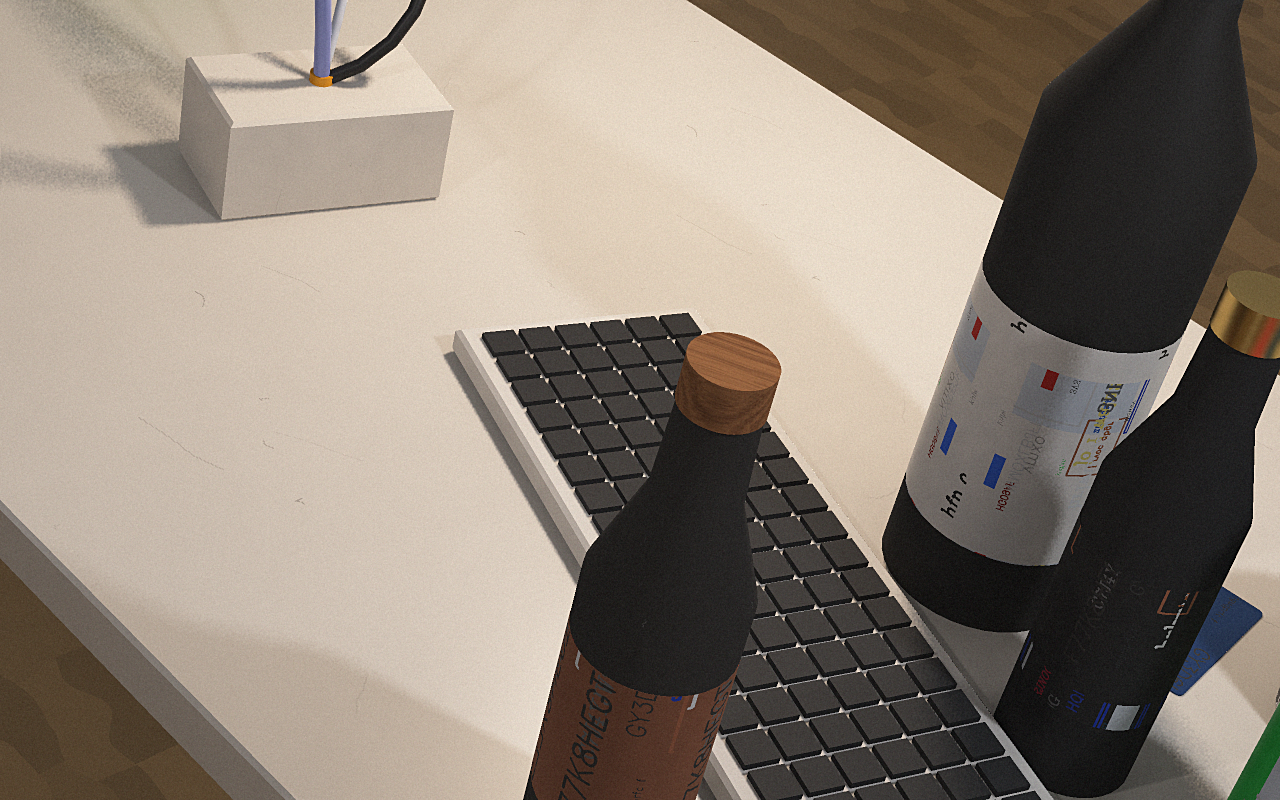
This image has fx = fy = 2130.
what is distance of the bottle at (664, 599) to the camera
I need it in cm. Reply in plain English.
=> Its depth is about 68.0 cm.
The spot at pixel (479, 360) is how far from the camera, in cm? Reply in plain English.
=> Looks like 99.7 cm.
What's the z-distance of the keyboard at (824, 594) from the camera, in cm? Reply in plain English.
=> That's 90.9 cm.
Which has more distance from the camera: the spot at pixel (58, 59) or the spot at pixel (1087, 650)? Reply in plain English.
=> The spot at pixel (58, 59) is the more distant one.
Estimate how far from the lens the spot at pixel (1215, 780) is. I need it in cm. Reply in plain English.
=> The spot at pixel (1215, 780) sits about 89.2 cm away.
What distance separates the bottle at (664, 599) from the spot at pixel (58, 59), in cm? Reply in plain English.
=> Around 63.1 cm, point to point.
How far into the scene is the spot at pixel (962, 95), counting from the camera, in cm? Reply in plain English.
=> Estimated at 316.9 cm.
